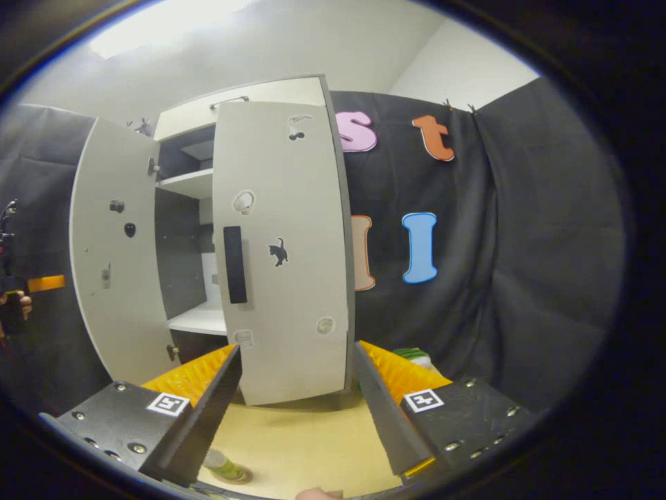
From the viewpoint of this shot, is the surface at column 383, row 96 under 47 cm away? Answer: no
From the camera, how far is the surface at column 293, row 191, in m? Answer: 0.453 m
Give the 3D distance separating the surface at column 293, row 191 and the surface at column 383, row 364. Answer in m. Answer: 0.417 m
